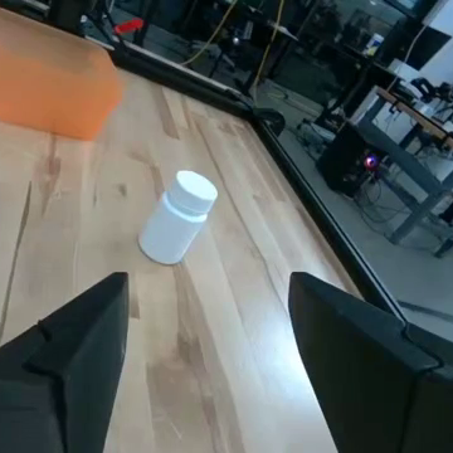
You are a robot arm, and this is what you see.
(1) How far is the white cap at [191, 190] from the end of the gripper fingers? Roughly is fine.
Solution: ~20 cm.
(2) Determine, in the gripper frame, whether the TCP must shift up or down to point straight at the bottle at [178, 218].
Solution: Down.
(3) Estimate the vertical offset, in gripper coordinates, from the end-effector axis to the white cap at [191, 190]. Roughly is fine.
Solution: 3 cm down.
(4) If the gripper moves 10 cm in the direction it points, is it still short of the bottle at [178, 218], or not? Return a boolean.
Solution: True
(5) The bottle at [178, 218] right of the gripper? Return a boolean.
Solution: False
